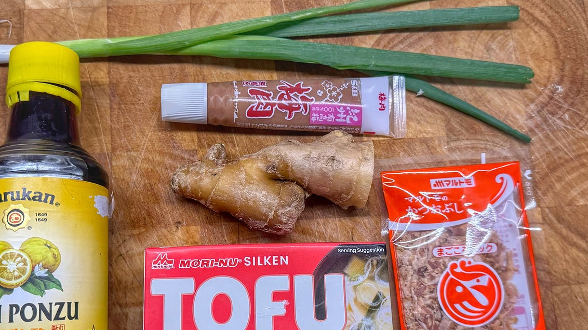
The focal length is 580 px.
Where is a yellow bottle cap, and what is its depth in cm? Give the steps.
Pixel: (43, 72)
Opposite edges: (9, 69), (79, 76)
Size in pixels = sqrt((79 - 9)**2 + (76 - 69)**2) = 70 px
Physical size ~ 3.2 cm
Depth = focal length * physical size / size in pixels = 580 * 3.2 / 70 = 26.5 cm
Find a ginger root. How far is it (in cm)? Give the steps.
Pixel: (279, 179)
Opposite edges: (173, 191), (371, 168)
Size in pixels = sqrt((371 - 173)**2 + (191 - 168)**2) = 199 px
Physical size ~ 10.0 cm
Depth = focal length * physical size / size in pixels = 580 * 10.0 / 199 = 29.1 cm
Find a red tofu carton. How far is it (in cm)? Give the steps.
Pixel: (266, 313)
Opposite edges: (144, 317), (389, 311)
Size in pixels = sqrt((389 - 144)**2 + (317 - 311)**2) = 245 px
Physical size ~ 11.1 cm
Depth = focal length * physical size / size in pixels = 580 * 11.1 / 245 = 26.3 cm
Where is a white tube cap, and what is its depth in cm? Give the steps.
Pixel: (185, 102)
Opposite edges: (162, 100), (205, 105)
Size in pixels = sqrt((205 - 162)**2 + (105 - 100)**2) = 43 px
Physical size ~ 2.3 cm
Depth = focal length * physical size / size in pixels = 580 * 2.3 / 43 = 31.0 cm
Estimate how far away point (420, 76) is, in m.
0.32
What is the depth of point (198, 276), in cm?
26.6
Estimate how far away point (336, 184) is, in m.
0.29
